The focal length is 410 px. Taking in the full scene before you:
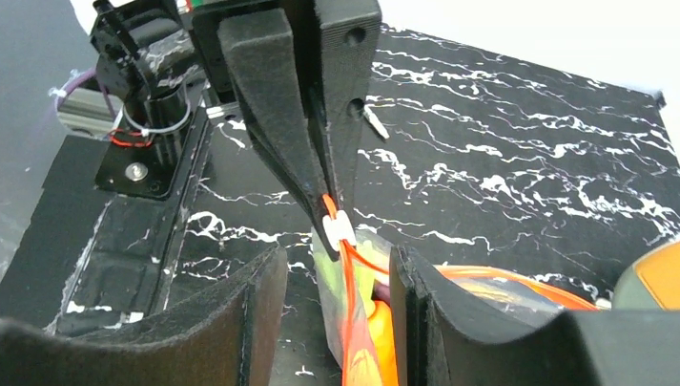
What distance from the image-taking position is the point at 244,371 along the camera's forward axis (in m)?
0.10

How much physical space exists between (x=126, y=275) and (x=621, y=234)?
1.937 ft

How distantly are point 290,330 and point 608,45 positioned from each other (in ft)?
2.21

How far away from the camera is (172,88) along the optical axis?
406 mm

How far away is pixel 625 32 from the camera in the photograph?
0.64 m

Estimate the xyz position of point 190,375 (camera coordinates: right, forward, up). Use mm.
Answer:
(-24, 68, -30)

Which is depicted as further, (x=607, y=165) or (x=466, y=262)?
(x=607, y=165)

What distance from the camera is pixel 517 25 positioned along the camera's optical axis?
64.8cm

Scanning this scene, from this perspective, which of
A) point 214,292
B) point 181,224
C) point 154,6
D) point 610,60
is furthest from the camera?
point 610,60

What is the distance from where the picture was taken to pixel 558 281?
47.3cm

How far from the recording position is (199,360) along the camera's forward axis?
7.2cm

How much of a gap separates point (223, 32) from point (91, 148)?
0.37 meters

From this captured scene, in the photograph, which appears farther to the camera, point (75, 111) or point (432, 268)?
point (75, 111)

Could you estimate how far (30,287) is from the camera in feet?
1.17

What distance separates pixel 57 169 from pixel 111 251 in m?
0.10

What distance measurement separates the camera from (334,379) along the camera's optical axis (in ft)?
1.21

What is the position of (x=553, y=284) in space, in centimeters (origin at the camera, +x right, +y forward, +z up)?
(25.2, 47.0, -10.7)

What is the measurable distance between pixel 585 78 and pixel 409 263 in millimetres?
718

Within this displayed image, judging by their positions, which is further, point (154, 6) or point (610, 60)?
point (610, 60)

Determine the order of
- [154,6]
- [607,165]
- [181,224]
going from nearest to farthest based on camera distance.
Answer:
[154,6] → [181,224] → [607,165]

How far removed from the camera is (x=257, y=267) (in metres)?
0.12

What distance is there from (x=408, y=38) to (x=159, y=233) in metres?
0.45

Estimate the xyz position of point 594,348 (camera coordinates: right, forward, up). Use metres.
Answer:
(0.022, 0.034, -0.014)
